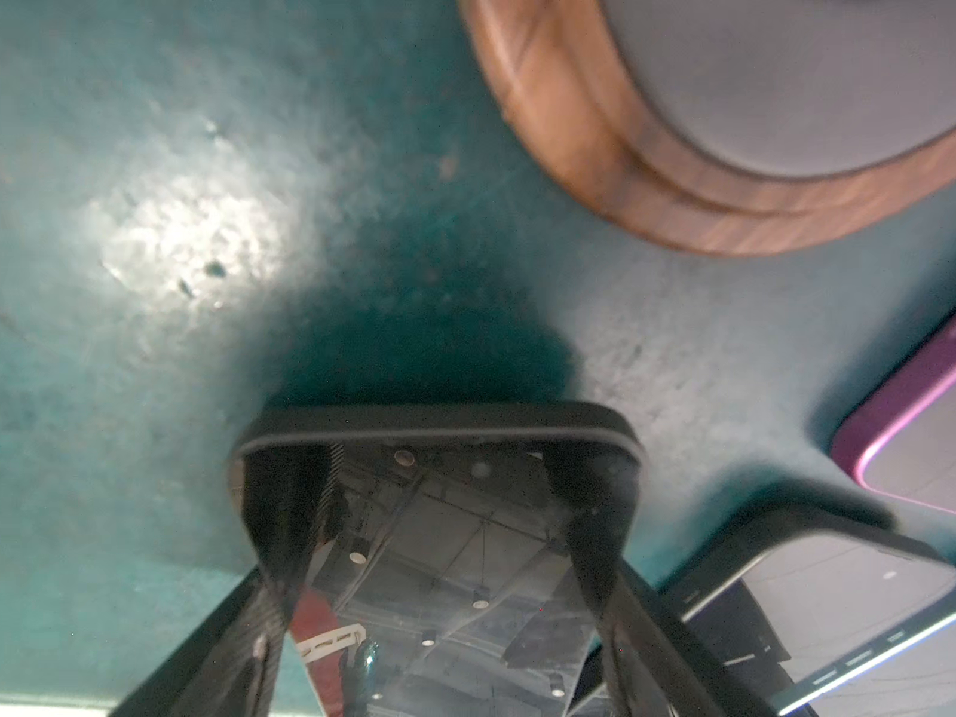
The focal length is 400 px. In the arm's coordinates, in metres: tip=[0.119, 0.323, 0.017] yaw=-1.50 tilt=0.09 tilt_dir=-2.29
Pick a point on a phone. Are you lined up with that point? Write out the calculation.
Phone: pixel (913, 444)
Spot straight below the gripper: (435, 576)
Error right in the picture ≈ 0.099 m
Error up in the picture ≈ 0.033 m
Picture right, in the arm's axes = (cos(yaw), sin(yaw)) = (cos(-1.50), sin(-1.50)) = (0.071, -0.997)
Picture up, in the arm's axes = (-sin(yaw), cos(yaw)) = (0.997, 0.071)
Move = error right · picture right + error up · picture up = 0.099 · (0.071, -0.997) + 0.033 · (0.997, 0.071) = (0.040, -0.096) m
Goal = tip + move = (0.119, 0.323) + (0.040, -0.096) = (0.159, 0.227) m
Length of the move = √(0.040² + (-0.096)²) = 0.104 m
Lined up (within 0.02 m)? 0.104 ≥ 0.02, so no
